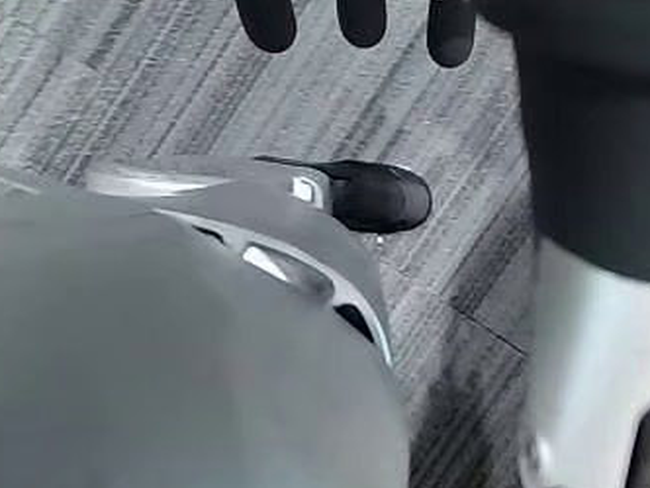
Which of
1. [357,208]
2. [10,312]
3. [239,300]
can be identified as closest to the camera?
[10,312]

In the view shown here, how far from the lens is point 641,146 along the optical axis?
0.051 m

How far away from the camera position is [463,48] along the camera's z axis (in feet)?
0.578

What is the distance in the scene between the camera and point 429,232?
1.972 feet

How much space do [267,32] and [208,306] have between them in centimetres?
8.9

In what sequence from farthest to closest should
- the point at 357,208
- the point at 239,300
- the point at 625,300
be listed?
1. the point at 357,208
2. the point at 239,300
3. the point at 625,300

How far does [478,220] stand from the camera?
594 mm

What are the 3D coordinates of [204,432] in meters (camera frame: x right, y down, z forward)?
(-0.021, 0.034, 0.114)

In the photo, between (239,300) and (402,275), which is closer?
(239,300)

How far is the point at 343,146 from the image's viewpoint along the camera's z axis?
59.7 centimetres

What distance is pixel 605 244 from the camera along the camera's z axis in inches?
2.27

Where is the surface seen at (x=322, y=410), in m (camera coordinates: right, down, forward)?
(0.000, 0.039, 0.142)

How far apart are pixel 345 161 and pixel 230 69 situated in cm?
15.0

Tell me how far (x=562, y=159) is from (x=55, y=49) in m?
0.657

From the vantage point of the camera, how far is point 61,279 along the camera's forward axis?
4.66 inches

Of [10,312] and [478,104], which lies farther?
[478,104]

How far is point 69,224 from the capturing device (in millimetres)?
143

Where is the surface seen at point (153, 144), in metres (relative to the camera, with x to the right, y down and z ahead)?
(-0.171, -0.102, 0.619)

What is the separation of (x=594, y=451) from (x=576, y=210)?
1.23 inches

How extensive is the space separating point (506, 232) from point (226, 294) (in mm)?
490

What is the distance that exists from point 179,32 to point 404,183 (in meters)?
0.270

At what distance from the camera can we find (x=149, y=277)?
0.446 ft

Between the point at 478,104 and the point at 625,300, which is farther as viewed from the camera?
the point at 478,104
